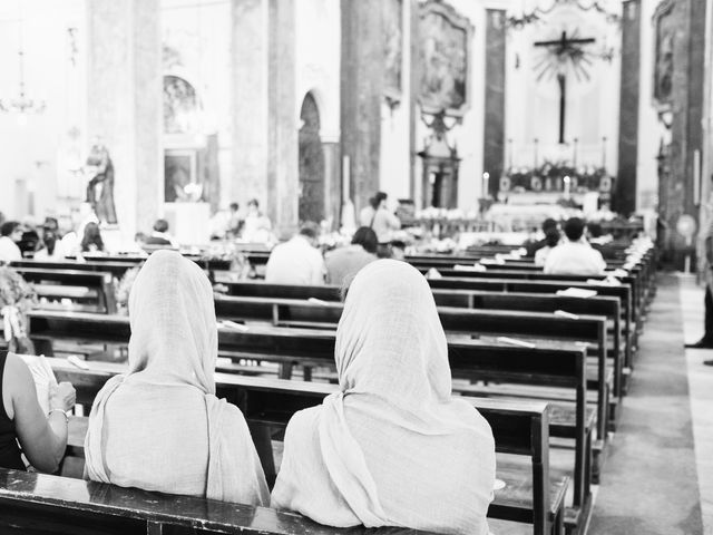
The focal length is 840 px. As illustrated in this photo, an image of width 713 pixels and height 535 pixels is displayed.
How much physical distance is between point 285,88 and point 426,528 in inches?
558

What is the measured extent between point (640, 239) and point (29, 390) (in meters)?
16.8

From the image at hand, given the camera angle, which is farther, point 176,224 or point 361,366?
point 176,224

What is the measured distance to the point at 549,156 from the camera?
2450 cm

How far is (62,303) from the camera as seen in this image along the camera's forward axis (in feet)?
27.0

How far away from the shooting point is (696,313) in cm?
1161

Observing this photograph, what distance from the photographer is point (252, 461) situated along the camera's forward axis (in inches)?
80.1

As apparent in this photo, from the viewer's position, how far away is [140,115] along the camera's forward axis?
1227cm

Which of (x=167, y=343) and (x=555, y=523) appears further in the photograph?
(x=555, y=523)

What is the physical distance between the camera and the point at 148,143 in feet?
40.6

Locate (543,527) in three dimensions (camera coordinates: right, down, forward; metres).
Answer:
(0.59, 0.83, 2.67)

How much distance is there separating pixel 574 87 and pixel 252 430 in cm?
2336

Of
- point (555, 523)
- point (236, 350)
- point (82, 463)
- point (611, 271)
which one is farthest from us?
point (611, 271)

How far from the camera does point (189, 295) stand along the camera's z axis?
2088 millimetres

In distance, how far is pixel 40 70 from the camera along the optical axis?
19594 millimetres

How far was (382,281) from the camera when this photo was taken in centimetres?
184

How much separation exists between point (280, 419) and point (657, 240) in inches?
711

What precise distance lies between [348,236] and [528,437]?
11901 mm

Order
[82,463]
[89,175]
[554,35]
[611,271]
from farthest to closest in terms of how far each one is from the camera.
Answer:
[554,35], [89,175], [611,271], [82,463]

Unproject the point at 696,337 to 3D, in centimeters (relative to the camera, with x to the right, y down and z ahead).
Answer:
(381, 78, 937)

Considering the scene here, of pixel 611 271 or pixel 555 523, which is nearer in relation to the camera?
pixel 555 523

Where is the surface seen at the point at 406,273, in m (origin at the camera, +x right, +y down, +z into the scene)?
(0.11, 0.01, 1.86)

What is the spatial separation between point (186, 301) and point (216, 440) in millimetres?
349
